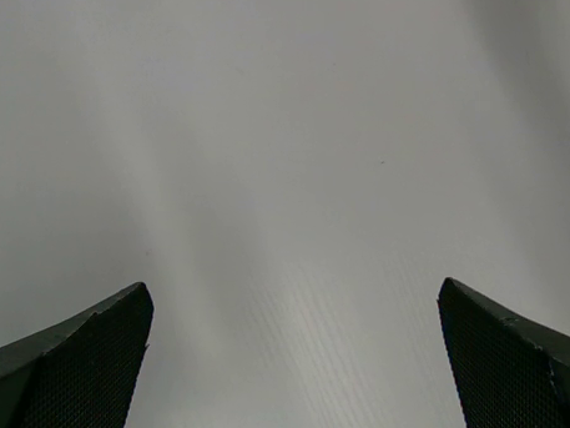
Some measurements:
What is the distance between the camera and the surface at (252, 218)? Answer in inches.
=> 11.7
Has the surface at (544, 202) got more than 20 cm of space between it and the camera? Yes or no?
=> Yes
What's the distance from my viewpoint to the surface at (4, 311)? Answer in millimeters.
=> 245
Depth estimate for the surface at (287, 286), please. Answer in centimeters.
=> 29.5
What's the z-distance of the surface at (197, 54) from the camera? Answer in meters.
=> 0.312
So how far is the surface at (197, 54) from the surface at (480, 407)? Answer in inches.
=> 10.5
